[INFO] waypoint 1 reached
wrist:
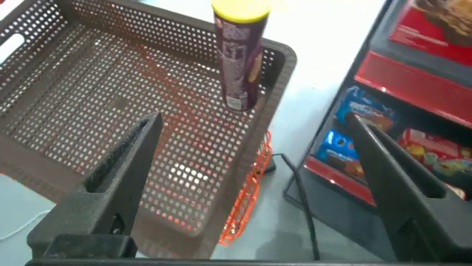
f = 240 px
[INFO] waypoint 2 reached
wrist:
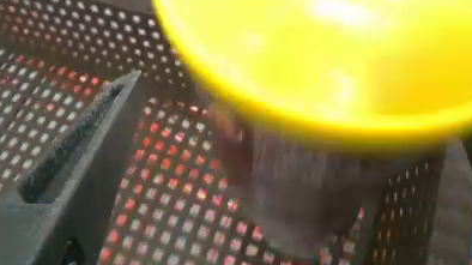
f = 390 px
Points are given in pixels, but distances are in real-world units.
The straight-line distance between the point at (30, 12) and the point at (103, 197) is 10 in.
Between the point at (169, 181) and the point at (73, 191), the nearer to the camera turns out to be the point at (73, 191).
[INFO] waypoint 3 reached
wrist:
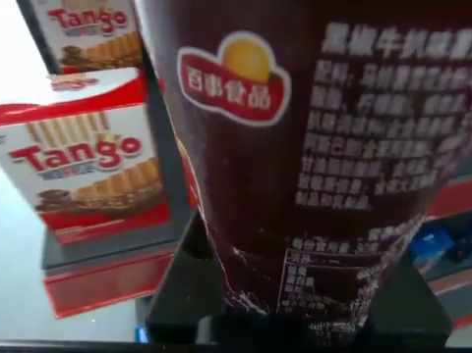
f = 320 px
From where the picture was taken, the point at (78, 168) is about 8 in away.
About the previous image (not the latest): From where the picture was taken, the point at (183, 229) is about 10 in away.
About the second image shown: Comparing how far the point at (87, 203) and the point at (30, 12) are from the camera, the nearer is the point at (87, 203).
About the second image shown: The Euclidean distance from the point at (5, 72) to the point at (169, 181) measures 7 in.
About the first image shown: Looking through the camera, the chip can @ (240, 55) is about 10 in away.
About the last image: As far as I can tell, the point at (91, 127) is 7 in from the camera.
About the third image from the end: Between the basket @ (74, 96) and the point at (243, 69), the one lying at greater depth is the basket @ (74, 96).
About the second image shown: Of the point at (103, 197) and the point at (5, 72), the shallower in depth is the point at (103, 197).
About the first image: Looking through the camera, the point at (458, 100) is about 11 in away.
